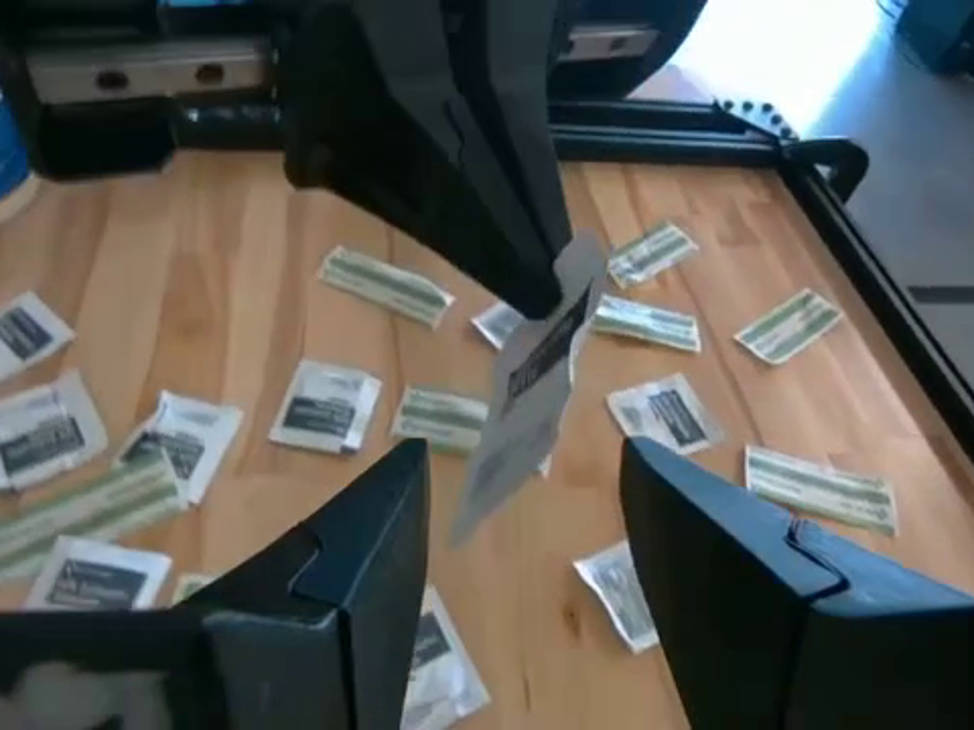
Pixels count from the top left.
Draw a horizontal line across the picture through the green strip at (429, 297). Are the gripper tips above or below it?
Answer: below
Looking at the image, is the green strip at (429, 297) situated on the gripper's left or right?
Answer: left
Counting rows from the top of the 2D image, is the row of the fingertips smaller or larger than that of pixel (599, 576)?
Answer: smaller
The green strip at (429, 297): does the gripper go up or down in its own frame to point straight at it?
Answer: down
